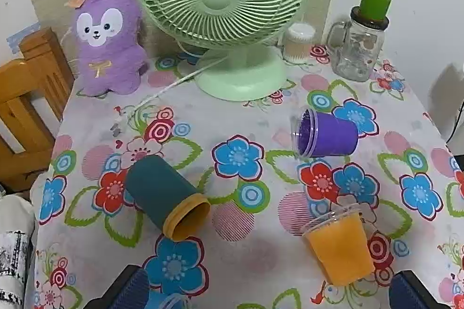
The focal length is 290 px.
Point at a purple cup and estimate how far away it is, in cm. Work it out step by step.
Pixel: (317, 134)
Edge pixels: (323, 112), (326, 156)
Span in pixels = √((326 − 323)² + (156 − 112)²) = 44 px
Actual span ≈ 6.0 cm
Distance from the camera = focal length × actual span / span in pixels = 290 × 6.0 / 44 = 39.5 cm
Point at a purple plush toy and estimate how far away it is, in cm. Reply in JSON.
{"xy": [106, 23], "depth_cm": 37.3}
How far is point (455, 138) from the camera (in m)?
1.156
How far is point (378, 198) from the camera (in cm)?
40.4
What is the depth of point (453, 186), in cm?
42.9
